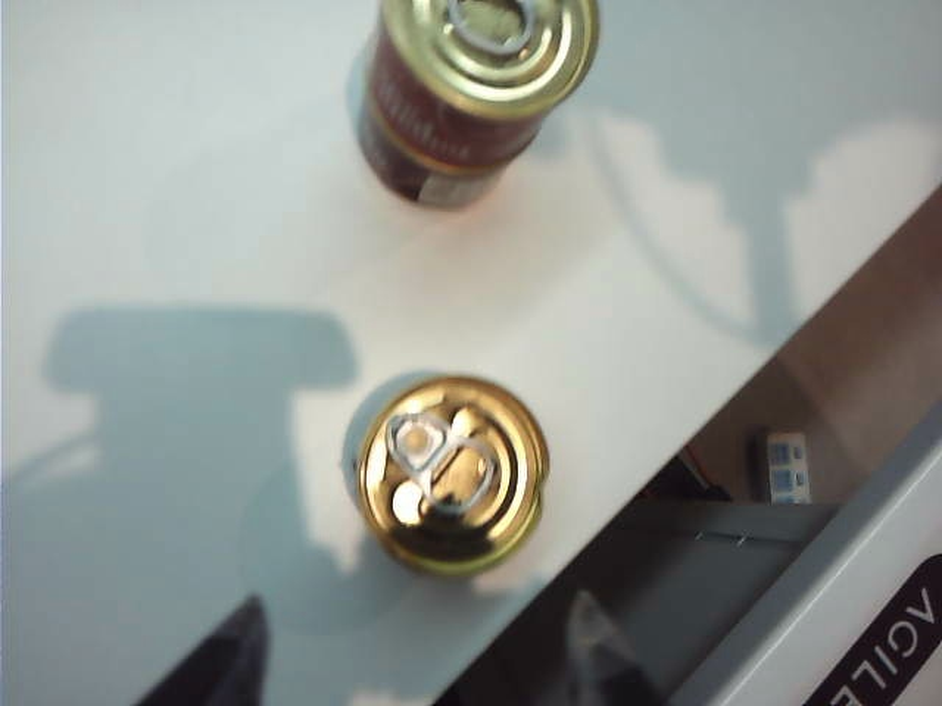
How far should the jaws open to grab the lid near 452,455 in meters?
Width-wise, the lid near 452,455 comes in at 0.051 metres.
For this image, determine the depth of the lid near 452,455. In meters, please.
From where the picture was taken, the lid near 452,455 is about 0.185 metres away.
